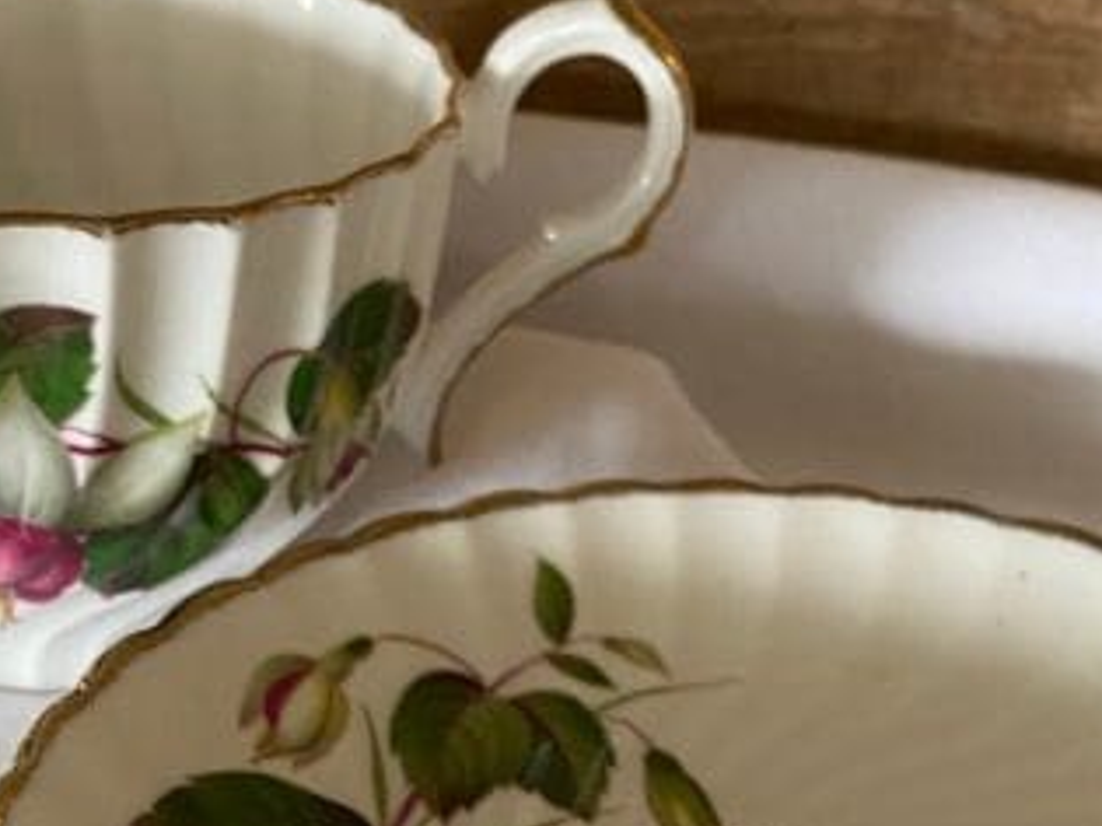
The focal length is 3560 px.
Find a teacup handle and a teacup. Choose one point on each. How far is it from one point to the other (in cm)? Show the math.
Teacup handle: pixel (561, 225), depth ~ 37.1 cm
Teacup: pixel (50, 257), depth ~ 31.7 cm
Offset in the image plane ~ 4.8 cm
Depth offset = 37.1 - 31.7 = 5.4 cm
Total distance = sqrt(offset in the image plane**2 + depth offset**2) = sqrt(4.8**2 + 5.4**2) = 7.2 cm
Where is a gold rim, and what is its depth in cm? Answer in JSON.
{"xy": [15, 215], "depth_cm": 31.4}
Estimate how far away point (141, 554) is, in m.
0.34
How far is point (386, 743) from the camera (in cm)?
33.2
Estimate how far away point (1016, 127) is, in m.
0.41
